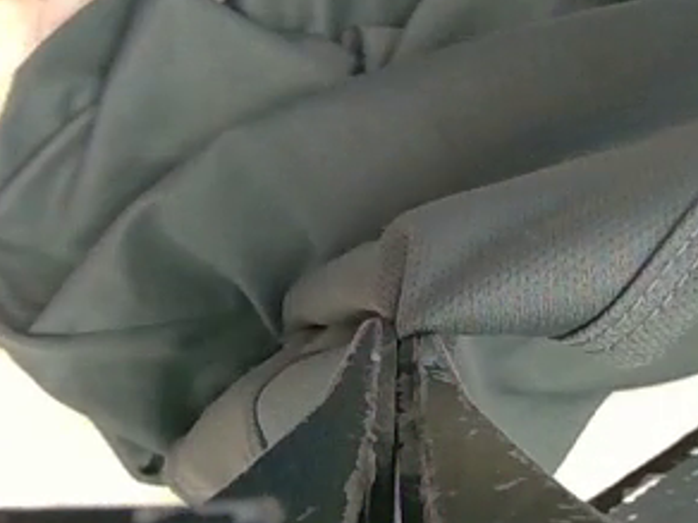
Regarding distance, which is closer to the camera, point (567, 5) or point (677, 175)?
point (677, 175)

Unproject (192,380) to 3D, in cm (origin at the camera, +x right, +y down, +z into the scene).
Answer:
(-5.6, 4.3, 34.3)

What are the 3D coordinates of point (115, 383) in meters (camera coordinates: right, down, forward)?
(-0.083, 0.043, 0.339)

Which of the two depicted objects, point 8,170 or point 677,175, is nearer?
point 677,175

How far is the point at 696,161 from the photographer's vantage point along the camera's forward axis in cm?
14.8

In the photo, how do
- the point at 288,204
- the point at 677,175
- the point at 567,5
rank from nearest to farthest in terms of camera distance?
the point at 677,175, the point at 288,204, the point at 567,5

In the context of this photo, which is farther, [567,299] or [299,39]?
[299,39]

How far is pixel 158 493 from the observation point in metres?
0.374

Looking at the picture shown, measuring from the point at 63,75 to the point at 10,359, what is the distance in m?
0.112

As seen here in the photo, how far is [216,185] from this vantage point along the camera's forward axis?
33.1 cm

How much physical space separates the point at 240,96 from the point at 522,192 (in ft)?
0.677

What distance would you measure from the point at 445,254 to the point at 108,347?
0.203 meters

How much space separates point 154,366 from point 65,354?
0.100ft

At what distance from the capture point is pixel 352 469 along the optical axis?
9.1 centimetres

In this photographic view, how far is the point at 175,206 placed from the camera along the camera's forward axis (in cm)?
33.2

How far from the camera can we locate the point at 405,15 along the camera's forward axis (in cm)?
37.5

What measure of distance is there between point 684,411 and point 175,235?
238 mm

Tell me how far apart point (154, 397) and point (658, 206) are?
23.7cm

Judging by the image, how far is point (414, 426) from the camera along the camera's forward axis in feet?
0.337

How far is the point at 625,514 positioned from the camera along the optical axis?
40.3cm

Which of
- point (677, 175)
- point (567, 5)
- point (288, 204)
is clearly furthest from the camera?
point (567, 5)

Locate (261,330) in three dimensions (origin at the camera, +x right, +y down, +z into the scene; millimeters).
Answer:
(-31, 25, 340)

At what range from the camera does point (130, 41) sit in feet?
1.123
